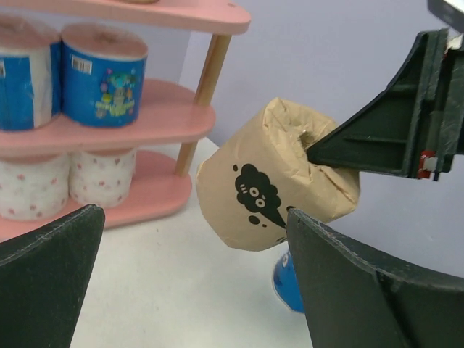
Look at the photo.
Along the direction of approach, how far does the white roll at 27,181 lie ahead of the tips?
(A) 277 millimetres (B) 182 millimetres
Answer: B
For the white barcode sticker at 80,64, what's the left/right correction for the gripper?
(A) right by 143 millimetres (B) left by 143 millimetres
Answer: B
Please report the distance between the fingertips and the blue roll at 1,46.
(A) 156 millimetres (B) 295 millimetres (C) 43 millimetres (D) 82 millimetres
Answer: B
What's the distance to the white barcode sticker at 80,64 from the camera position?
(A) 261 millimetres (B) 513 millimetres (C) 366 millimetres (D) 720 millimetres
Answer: C
